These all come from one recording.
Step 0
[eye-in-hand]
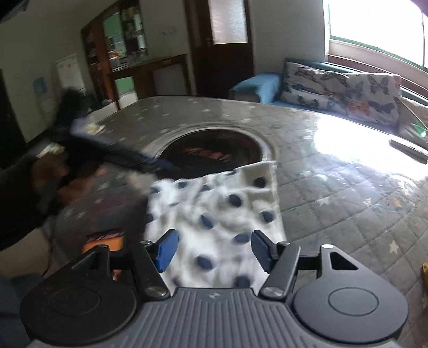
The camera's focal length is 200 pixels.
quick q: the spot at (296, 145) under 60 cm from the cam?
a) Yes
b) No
a) Yes
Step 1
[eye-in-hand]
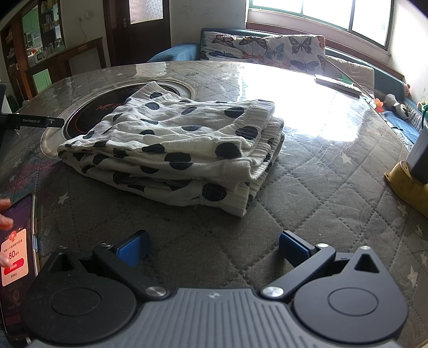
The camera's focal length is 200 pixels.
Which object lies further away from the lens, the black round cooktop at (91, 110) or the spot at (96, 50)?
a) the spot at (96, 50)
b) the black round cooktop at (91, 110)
a) the spot at (96, 50)
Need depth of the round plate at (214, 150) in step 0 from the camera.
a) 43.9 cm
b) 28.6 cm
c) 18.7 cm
a) 43.9 cm
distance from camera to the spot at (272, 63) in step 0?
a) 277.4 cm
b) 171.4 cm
b) 171.4 cm
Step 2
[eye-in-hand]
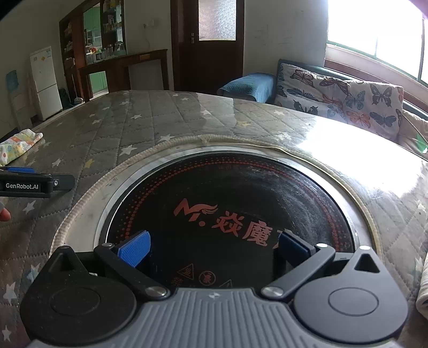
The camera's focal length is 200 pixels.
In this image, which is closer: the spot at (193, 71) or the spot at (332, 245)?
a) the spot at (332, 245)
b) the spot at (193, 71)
a) the spot at (332, 245)
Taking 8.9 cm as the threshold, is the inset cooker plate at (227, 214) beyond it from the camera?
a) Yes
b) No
a) Yes
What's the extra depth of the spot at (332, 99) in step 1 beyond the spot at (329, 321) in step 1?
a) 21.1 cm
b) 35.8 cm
b) 35.8 cm
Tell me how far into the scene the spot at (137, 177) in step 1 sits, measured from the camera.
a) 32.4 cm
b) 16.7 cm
b) 16.7 cm
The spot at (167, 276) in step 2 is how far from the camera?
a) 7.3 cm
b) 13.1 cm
b) 13.1 cm
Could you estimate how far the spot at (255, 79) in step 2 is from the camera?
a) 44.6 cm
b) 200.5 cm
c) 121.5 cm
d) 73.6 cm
c) 121.5 cm
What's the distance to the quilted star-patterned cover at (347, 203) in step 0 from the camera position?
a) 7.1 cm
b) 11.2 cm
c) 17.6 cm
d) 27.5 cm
d) 27.5 cm
